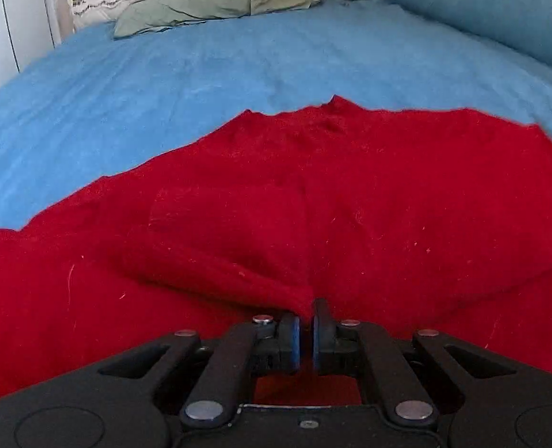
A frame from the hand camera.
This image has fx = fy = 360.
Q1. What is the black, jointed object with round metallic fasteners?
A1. It is a two-fingered gripper.

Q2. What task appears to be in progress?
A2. Folding or handling cloth.

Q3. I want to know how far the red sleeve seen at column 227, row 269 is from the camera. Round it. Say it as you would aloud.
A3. seventeen centimetres

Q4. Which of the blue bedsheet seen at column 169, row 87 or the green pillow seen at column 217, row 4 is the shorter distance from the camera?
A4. the blue bedsheet

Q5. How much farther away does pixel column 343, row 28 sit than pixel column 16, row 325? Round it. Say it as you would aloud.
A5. fifty-one centimetres

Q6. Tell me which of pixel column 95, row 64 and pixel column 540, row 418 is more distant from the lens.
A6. pixel column 95, row 64

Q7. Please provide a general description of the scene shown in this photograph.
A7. A large piece of red fabric lies spread over a blue, cloth-covered surface that resembles a bed. A black two-fingered gripper at the bottom of the view is closed near a fold in the fabric. Part of a pale green pillow or cushion is visible in the background.

